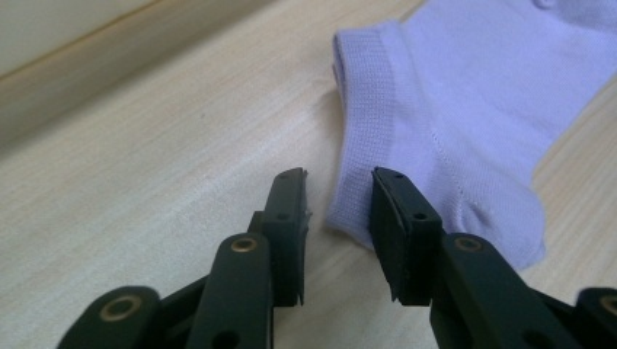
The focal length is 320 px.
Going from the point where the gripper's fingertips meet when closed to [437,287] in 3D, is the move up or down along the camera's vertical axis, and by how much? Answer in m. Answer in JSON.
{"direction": "down", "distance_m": 0.018}

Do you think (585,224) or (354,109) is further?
(585,224)

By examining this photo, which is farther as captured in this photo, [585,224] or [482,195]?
[585,224]

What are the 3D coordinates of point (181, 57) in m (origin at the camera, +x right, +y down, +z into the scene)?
(-0.051, -0.047, 0.126)

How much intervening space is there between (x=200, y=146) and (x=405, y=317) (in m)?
0.097

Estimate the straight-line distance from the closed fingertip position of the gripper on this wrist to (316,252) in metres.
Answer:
0.022

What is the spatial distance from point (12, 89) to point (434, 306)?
0.153m

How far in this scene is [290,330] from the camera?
0.345 ft

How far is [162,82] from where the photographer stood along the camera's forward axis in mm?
122

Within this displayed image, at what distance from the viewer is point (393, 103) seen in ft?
0.339

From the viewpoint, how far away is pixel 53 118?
0.112 metres

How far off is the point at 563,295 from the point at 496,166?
60mm

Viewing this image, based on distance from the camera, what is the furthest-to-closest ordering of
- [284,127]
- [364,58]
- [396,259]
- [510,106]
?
[510,106], [284,127], [364,58], [396,259]

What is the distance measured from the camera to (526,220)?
120 millimetres

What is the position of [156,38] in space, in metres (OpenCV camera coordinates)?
(-0.062, -0.055, 0.127)

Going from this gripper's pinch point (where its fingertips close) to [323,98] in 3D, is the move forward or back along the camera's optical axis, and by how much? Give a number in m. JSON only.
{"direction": "forward", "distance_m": 0.018}

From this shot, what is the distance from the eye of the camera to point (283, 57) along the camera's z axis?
13.4cm

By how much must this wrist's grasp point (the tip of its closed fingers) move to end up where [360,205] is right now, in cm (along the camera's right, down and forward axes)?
(0.6, 0.2, -1.5)

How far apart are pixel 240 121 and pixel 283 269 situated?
6.9 centimetres

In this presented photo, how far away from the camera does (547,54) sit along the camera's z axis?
0.159 metres

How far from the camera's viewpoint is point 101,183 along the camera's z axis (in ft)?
0.354

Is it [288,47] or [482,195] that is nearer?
[482,195]

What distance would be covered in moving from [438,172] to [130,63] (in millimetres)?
123

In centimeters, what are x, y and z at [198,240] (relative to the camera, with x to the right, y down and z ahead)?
(-3.8, 2.3, 10.8)

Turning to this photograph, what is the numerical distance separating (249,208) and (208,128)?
35 millimetres

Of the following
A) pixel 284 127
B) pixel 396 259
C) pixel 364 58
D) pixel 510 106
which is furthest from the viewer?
pixel 510 106

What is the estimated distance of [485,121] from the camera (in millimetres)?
141
